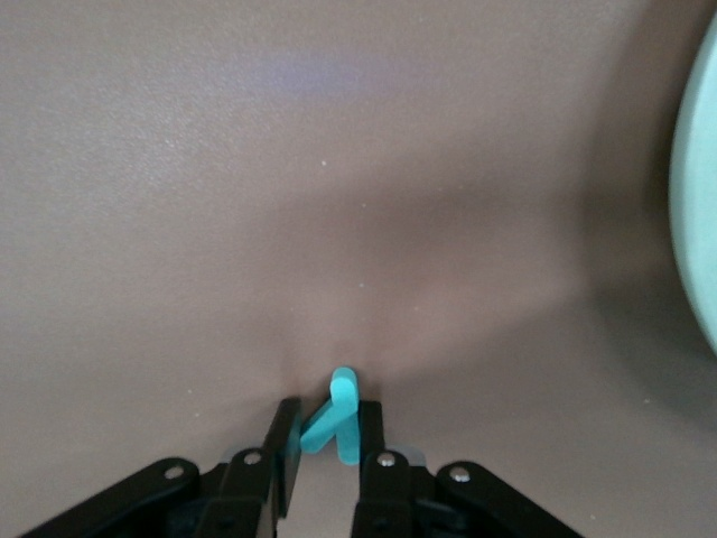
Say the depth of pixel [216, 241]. 14.5 centimetres
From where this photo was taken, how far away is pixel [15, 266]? 14.9 centimetres
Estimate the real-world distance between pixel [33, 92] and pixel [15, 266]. 5.9 centimetres
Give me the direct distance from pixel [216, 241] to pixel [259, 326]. 3.3 centimetres
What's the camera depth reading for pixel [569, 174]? 13.7 centimetres
